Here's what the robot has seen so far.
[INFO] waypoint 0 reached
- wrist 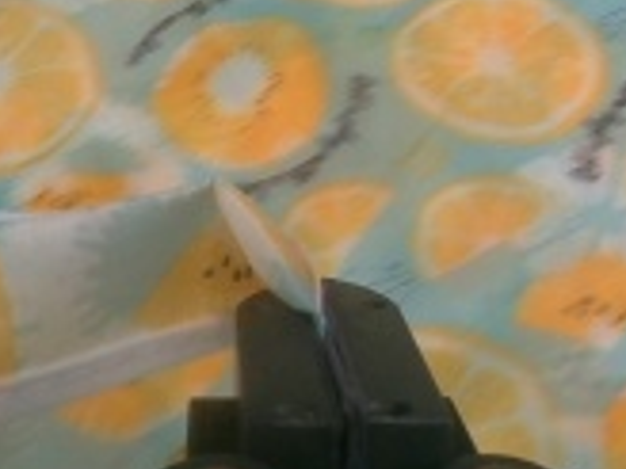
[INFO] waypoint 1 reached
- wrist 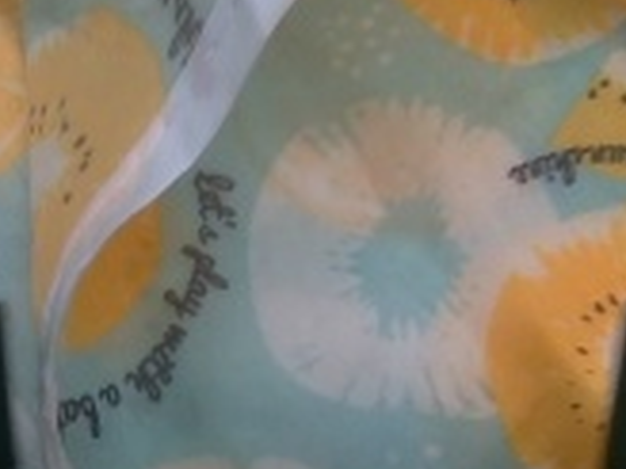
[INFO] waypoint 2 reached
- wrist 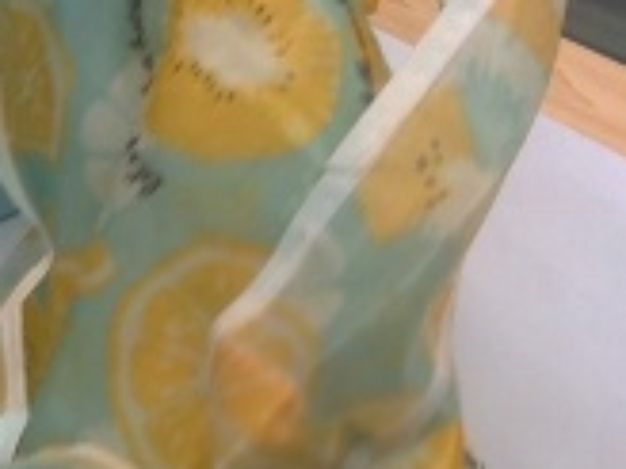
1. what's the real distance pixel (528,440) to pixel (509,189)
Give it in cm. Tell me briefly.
About 12.5 centimetres apart.
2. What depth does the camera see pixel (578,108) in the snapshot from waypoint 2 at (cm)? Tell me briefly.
Around 46.1 centimetres.
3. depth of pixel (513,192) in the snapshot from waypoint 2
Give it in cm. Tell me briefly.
36.9 centimetres, roughly.
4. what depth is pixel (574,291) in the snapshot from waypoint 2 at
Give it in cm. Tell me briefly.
33.2 centimetres from the camera.
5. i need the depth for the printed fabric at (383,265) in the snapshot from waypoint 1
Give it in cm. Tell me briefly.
Roughly 11.9 centimetres from the viewpoint.
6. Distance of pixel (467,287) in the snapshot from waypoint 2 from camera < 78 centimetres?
Yes.
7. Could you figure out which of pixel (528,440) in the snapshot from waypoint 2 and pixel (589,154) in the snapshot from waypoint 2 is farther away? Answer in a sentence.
That would be pixel (589,154) in the snapshot from waypoint 2.
